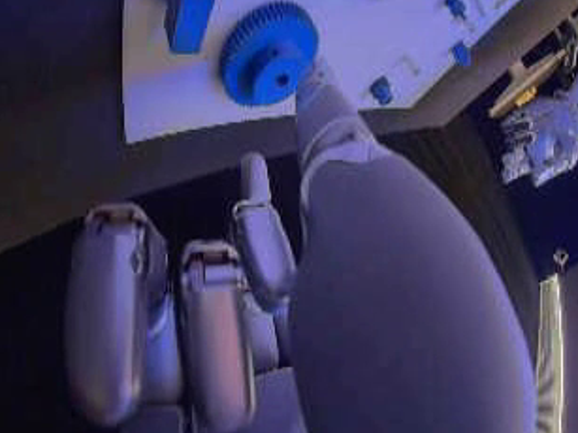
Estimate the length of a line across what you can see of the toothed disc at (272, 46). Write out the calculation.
True size ≈ 5.6 cm
Opposite edges: (236, 102), (298, 8)
Size in pixels = √((298 − 236)² + (102 − 8)²) = 113 px
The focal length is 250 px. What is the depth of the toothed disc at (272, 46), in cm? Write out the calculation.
Distance = focal length × true size ÷ size in pixels = 250 × 5.6 ÷ 113 = 12.4 cm
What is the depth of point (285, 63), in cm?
12.4
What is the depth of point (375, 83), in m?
0.241
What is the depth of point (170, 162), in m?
0.177
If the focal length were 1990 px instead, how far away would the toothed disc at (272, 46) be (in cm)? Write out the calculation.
Distance = focal length × true size ÷ size in pixels = 1990 × 5.6 ÷ 113 = 98.6 cm
